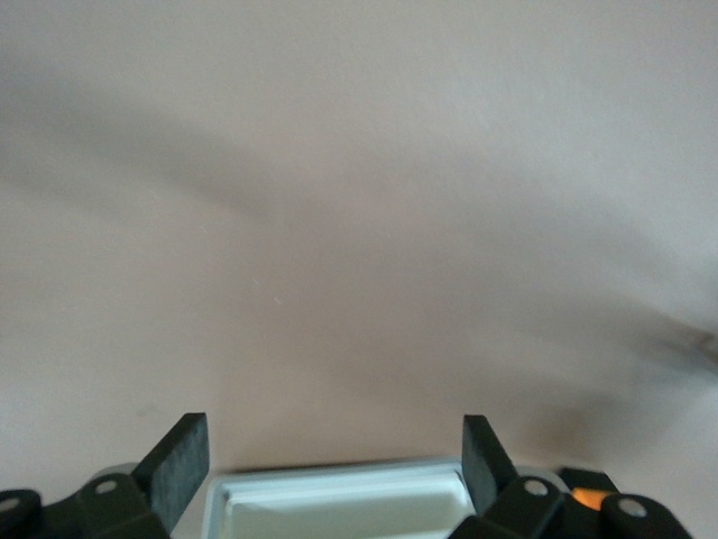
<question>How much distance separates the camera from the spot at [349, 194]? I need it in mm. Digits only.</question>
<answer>338</answer>
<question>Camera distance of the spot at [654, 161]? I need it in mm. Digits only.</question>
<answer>359</answer>
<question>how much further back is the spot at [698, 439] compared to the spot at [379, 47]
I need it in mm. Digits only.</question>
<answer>262</answer>
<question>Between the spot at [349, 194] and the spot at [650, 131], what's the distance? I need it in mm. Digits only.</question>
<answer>247</answer>
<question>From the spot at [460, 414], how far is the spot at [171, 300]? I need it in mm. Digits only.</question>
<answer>317</answer>
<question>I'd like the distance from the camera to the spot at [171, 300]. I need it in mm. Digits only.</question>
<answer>360</answer>
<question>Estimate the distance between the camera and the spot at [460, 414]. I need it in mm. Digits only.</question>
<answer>472</answer>
